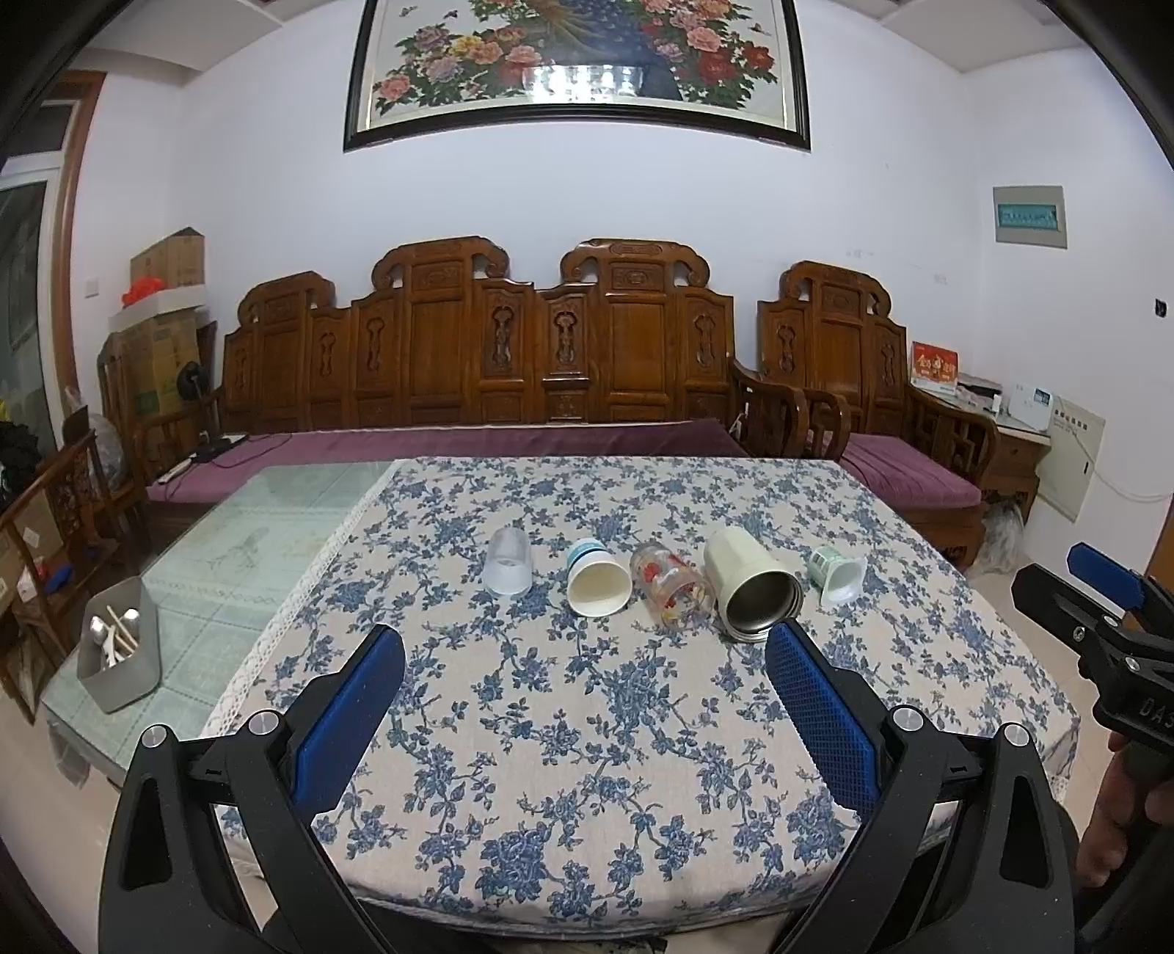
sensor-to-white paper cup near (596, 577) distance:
19.2 inches
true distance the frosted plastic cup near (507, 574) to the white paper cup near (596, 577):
4.2 inches
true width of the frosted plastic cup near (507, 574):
2.2 inches
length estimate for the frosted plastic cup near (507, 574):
3.4 inches
